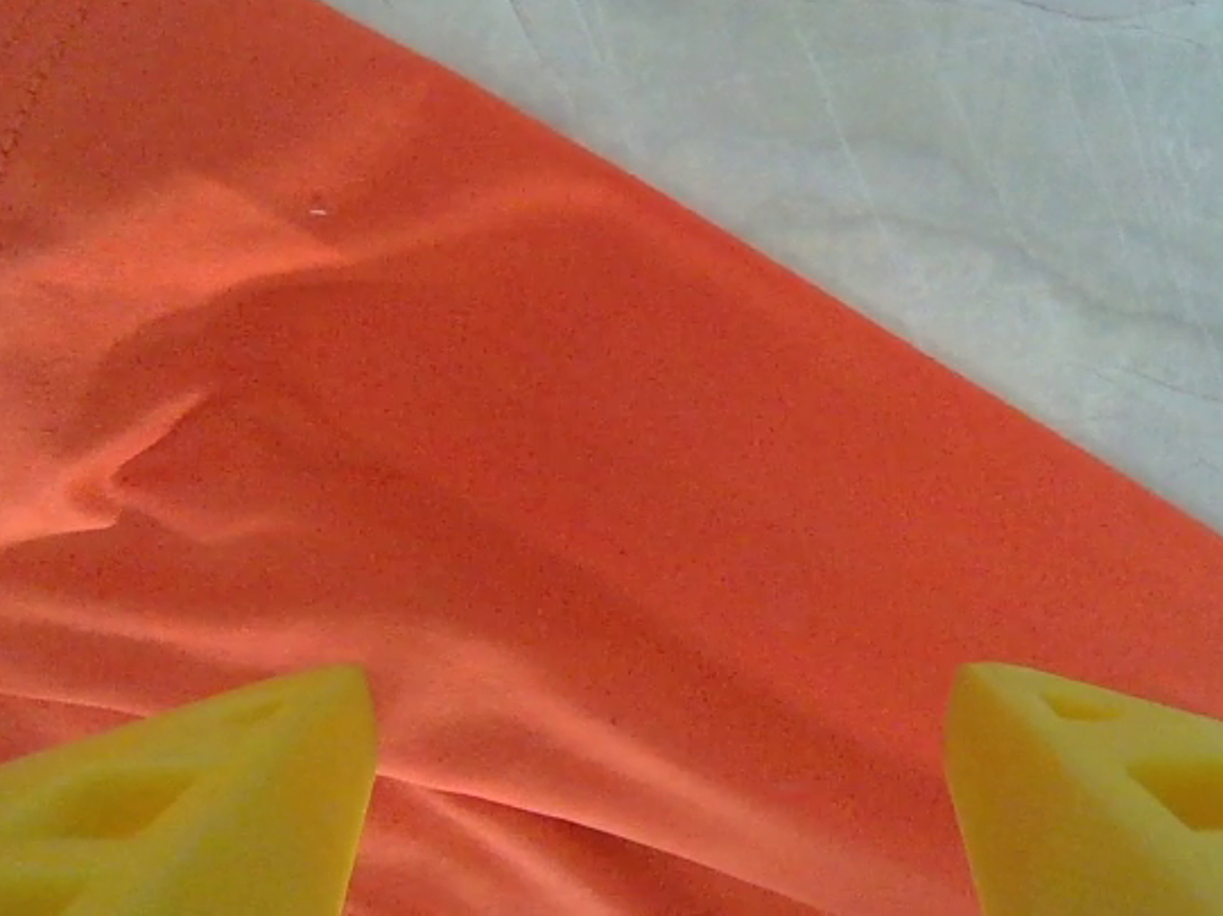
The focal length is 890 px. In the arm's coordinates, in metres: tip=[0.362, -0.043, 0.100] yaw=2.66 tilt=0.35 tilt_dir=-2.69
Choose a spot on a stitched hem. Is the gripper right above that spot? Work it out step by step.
Stitched hem: at (21, 102)
Where the gripper would land: (568, 490)
Error right in the image: about -0.085 m
Error up in the image: about 0.070 m
Image right, in the arm's axes = (cos(yaw), sin(yaw)) = (cos(2.66), sin(2.66)) = (-0.886, 0.463)
Image up, in the arm's axes = (-sin(yaw), cos(yaw)) = (-0.463, -0.886)
Move = error right * image right + error up * image up = -0.085 * (-0.886, 0.463) + 0.070 * (-0.463, -0.886) = (0.043, -0.101) m
New position = tip + move = (0.362, -0.043) + (0.043, -0.101) = (0.405, -0.144) m
Distance to move = sqrt(0.043^2 + (-0.101)^2) = 0.110 m
Lined up (within 0.02 m)? 0.110 >= 0.02, so no
